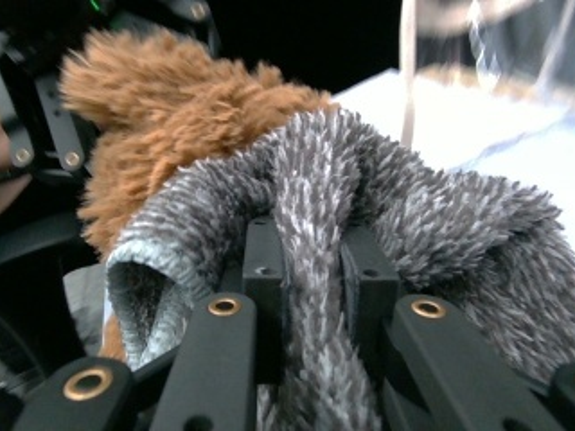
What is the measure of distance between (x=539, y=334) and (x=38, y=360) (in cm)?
61.8

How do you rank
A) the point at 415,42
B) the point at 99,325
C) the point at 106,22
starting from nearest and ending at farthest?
the point at 106,22 < the point at 415,42 < the point at 99,325

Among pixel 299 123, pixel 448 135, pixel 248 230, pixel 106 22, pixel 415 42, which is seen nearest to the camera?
pixel 248 230

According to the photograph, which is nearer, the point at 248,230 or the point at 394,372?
the point at 394,372

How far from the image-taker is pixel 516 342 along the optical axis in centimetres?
9.3

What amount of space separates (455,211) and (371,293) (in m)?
0.038

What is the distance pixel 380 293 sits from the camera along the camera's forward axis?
7.5cm

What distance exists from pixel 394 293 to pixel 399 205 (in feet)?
0.121

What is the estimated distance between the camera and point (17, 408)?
0.340 metres

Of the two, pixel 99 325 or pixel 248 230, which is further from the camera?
pixel 99 325

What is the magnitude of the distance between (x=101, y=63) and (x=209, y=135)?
5.4 centimetres

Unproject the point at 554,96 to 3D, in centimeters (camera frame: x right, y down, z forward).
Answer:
(28.0, -12.6, 42.6)

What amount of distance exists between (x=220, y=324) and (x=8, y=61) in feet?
0.556

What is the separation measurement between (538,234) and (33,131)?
0.180 m

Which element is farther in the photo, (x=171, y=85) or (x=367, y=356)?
(x=171, y=85)

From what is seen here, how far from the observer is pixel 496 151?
0.393 metres

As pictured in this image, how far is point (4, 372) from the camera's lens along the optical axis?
4.293 feet

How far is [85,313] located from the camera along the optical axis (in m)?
1.523

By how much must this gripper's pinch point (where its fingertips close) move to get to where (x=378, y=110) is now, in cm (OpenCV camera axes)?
(12.6, -15.6, 45.1)

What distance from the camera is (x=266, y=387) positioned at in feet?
0.256

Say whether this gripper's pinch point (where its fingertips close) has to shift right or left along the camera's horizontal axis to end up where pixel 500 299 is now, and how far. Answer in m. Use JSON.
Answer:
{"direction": "right", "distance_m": 0.050}

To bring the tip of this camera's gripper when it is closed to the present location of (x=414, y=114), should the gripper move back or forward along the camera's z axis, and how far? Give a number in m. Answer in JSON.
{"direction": "forward", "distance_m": 0.208}

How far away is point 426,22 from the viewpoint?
33.5cm

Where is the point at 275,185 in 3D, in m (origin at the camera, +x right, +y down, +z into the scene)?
(-0.003, -0.008, 0.110)

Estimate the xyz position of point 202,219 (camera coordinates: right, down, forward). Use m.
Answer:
(-0.020, 0.001, 0.092)

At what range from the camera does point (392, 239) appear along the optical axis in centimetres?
9.8

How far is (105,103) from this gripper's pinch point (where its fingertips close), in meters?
0.089
